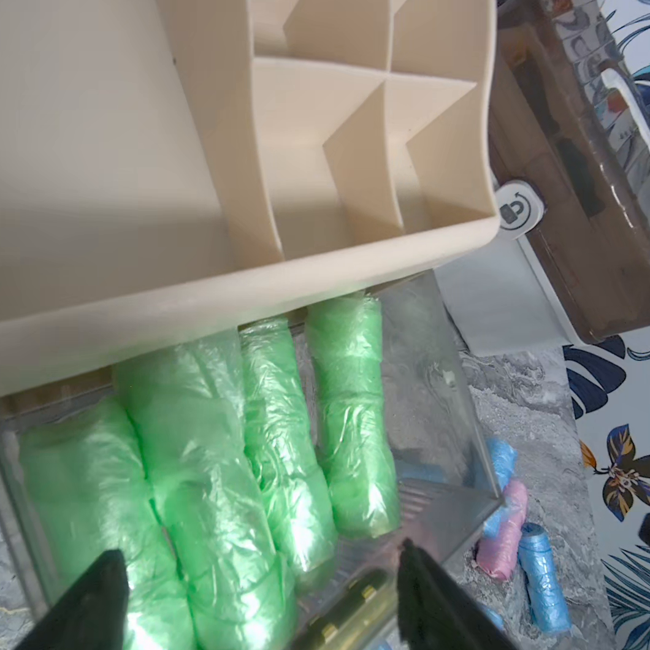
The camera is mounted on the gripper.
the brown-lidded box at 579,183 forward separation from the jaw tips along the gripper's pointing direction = 34.0 cm
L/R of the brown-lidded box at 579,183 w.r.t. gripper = Right
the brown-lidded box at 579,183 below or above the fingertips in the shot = Above
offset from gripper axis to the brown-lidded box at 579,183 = Right 29.2 cm and up 3.8 cm
